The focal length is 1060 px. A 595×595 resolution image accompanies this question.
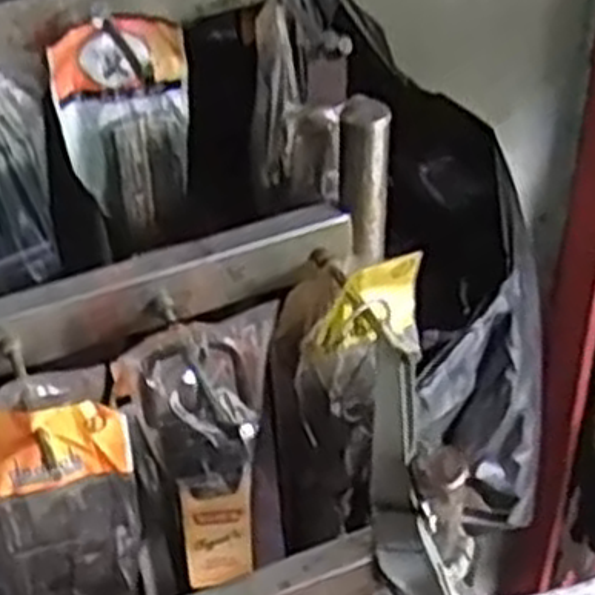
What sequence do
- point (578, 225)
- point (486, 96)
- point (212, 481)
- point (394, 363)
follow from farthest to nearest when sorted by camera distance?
point (578, 225), point (486, 96), point (212, 481), point (394, 363)

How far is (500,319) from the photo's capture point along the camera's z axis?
22.32 inches

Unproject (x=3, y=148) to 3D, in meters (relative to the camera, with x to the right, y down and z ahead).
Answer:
(-0.138, -0.069, 0.502)

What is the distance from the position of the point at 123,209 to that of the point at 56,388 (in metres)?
0.134

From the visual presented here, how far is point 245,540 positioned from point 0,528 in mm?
134

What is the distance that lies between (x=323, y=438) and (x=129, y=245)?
0.480ft

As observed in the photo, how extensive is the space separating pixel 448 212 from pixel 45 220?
0.214m

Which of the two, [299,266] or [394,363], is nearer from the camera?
[394,363]

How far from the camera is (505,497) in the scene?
1.997 ft

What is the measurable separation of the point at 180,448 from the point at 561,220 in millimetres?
497

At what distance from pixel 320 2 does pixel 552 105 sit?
1.037ft

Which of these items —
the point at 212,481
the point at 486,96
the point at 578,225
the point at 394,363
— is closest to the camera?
the point at 394,363

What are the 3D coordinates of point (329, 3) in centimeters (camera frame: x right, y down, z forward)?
(1.5, -14.6, 56.1)

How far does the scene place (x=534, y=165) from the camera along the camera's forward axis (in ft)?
2.756

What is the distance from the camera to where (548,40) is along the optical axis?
2.586ft

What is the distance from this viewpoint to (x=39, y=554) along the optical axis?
455mm

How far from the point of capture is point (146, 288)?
48.4 centimetres

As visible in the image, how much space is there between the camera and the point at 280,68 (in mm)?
536

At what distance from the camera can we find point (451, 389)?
538 millimetres

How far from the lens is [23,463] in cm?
42.4

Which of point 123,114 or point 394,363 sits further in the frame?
point 123,114

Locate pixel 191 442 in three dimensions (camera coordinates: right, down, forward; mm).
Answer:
(-48, 66, 474)

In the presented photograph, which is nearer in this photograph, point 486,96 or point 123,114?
point 123,114
